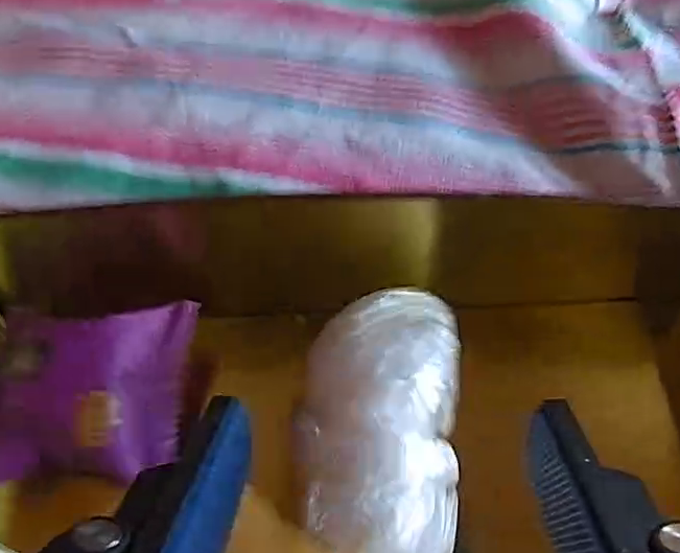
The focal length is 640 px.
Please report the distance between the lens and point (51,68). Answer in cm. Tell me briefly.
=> The distance from the camera to point (51,68) is 26.8 centimetres.
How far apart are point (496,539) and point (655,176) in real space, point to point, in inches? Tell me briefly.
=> The estimated distance from point (655,176) to point (496,539) is 5.7 inches.
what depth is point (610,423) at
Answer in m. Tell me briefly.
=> The z-distance from the camera to point (610,423) is 0.180 metres.
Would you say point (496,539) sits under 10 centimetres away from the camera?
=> nope
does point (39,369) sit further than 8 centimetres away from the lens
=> yep
